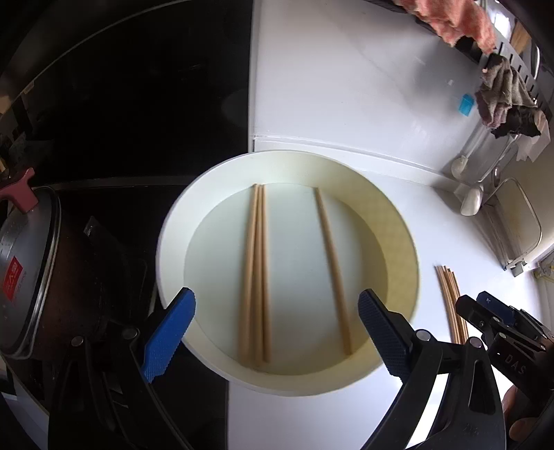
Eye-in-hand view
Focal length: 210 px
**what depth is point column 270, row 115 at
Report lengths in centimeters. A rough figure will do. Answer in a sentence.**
Measured from the camera, point column 270, row 115 is 32 centimeters away.

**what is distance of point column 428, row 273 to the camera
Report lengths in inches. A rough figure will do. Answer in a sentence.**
In this image, the depth of point column 428, row 273 is roughly 11 inches.

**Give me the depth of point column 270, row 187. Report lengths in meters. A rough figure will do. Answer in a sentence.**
The z-distance from the camera to point column 270, row 187 is 0.31 meters.

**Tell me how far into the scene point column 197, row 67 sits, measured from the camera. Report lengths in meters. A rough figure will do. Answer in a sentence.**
Relative to the camera, point column 197, row 67 sits at a depth of 0.18 meters.

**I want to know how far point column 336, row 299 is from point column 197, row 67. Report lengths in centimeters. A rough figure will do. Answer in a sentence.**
The 3D distance between point column 336, row 299 and point column 197, row 67 comes to 32 centimeters.

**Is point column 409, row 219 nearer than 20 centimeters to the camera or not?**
no

